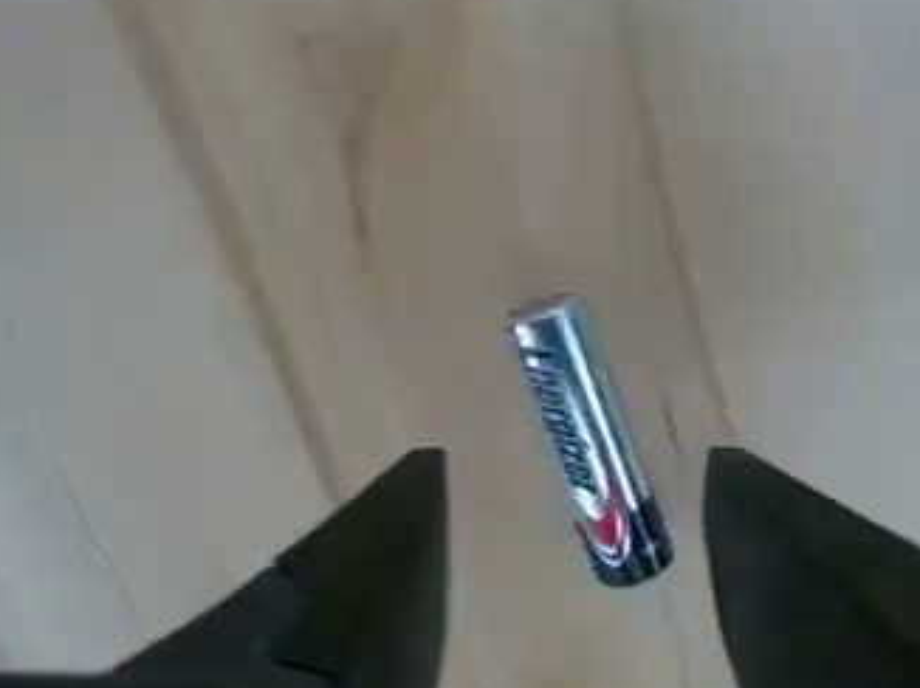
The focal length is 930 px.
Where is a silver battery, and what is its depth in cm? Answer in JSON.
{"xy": [582, 444], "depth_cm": 15.5}
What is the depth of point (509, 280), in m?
0.15
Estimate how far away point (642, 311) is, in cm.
15.5
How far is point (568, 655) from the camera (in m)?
0.17
